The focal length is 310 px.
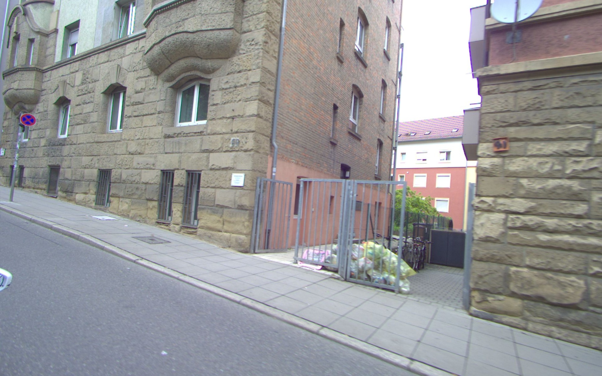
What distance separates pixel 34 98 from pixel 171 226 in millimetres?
11425

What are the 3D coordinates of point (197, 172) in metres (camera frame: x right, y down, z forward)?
(-2.90, -0.64, 8.56)

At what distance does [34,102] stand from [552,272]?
19.7 metres

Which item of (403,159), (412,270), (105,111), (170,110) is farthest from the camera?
(403,159)

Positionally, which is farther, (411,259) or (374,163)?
(374,163)

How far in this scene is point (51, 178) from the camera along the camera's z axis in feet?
44.3

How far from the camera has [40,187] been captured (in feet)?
44.8

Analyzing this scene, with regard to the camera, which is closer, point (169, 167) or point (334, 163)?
point (169, 167)

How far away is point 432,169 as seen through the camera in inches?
1518

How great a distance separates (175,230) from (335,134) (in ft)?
21.6

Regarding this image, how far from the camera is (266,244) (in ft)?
25.9

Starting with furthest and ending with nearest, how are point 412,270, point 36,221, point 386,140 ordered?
point 386,140 → point 412,270 → point 36,221

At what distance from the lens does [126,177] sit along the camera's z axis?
404 inches

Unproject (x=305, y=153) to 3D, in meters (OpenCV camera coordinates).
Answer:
(0.11, -1.33, 9.91)

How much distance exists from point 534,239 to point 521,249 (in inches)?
8.5

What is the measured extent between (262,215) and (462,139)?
21.7ft

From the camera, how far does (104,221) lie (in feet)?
29.5

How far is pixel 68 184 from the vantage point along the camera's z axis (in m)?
12.3

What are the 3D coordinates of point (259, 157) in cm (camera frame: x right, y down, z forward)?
(-107, -94, 775)

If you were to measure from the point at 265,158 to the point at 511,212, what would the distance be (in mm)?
5388

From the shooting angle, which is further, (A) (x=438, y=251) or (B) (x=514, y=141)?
(A) (x=438, y=251)

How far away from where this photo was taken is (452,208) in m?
36.7

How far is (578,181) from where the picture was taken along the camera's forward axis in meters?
4.41
